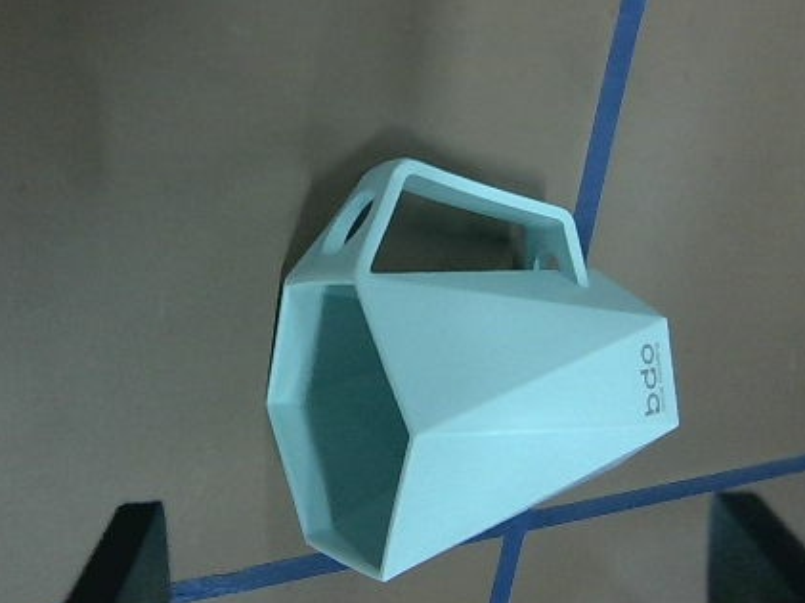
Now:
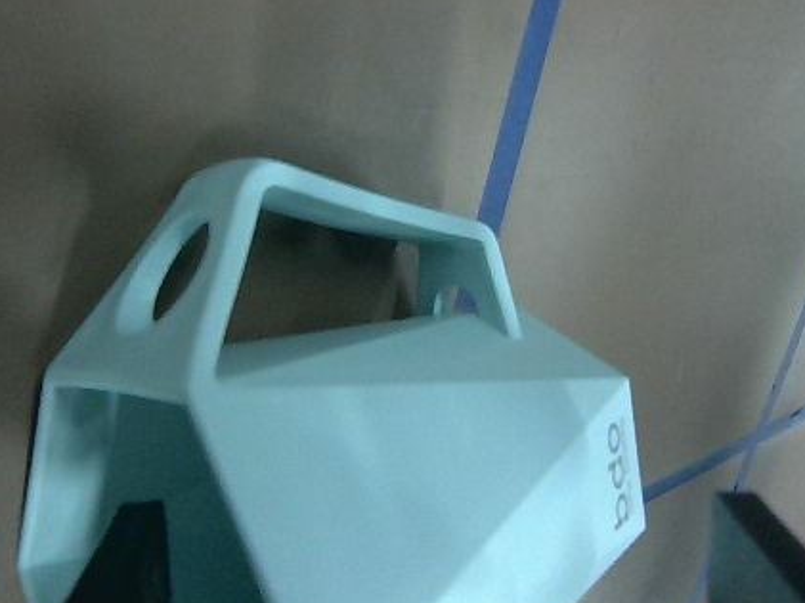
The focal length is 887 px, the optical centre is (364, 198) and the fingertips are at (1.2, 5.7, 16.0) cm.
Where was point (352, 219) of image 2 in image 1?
[467, 200]
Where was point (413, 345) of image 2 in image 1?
[506, 278]
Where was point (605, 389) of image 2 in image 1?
[643, 321]
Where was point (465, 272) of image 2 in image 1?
[552, 242]
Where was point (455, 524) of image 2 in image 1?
[510, 369]
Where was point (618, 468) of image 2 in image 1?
[651, 375]
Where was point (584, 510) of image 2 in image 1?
[616, 390]
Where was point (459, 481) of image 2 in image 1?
[517, 349]
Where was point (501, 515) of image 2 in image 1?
[543, 373]
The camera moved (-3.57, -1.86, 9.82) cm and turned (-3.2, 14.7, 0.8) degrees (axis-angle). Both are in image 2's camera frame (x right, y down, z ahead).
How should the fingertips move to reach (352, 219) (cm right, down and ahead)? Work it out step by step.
Match in image 1: (467, 200)
Lens distortion: small
Without the rotation = (467, 200) rotated by (3.2, -14.7, -0.8) degrees = (238, 150)
Disparity in x = 238 - 352 = -114 px
Pixels from centre = 238 - 364 = -126 px
Depth = (focal length * move right - pixels from centre * move ahead) / disparity = (887 * (-3.57) - (-126) * 9.82) / (-114) = (-3166.59 - (-1237.32)) / (-114) = -1929.27 / (-114) = 16.9 cm
Right of the camera = (x - centre x) * depth / focal length = (352 - 364) * 16.9 / 887 = -0.2 cm
Down from the camera = (y - centre y) * depth / focal length = (219 - 198) * 16.9 / 887 = 0.4 cm
From the fingertips = (right, down, depth) - fingertips = (-0.2, 0.4, 16.9) - (1.2, 5.7, 16.0) = (-1.4, -5.3, 0.9) cm
Would the fingertips close on that exact spot? no
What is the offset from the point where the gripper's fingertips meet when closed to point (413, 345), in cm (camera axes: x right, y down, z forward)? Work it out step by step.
Match in image 1: (506, 278)
Lens distortion: small
Without the rotation = (506, 278) rotated by (3.2, -14.7, -0.8) degrees = (278, 227)
Disparity in x = 278 - 413 = -135 px
Pixels from centre = 278 - 364 = -86 px
Depth = (focal length * move right - pixels from centre * move ahead) / disparity = (887 * (-3.57) - (-86) * 9.82) / (-135) = (-3166.59 - (-844.52)) / (-135) = -2322.07 / (-135) = 17.2 cm
Right of the camera = (x - centre x) * depth / focal length = (413 - 364) * 17.2 / 887 = 1.0 cm
Down from the camera = (y - centre y) * depth / focal length = (345 - 198) * 17.2 / 887 = 2.9 cm
From the fingertips = (right, down, depth) - fingertips = (1.0, 2.9, 17.2) - (1.2, 5.7, 16.0) = (-0.2, -2.8, 1.2) cm
Would the fingertips close on that exact spot? no
